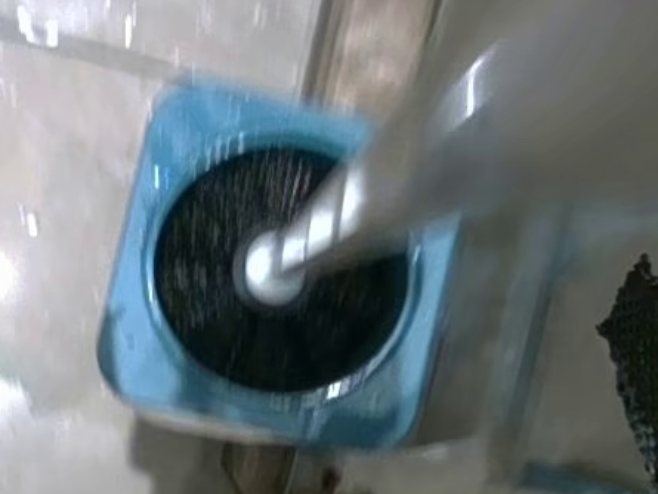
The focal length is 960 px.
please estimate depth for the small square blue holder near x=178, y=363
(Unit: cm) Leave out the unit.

28.2

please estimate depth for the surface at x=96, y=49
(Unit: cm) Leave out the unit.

45.1

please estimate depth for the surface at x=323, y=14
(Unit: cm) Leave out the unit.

48.0

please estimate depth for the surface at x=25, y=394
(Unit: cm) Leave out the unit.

43.5

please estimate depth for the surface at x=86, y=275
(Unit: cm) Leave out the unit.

44.5

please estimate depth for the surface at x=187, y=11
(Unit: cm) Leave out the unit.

46.4

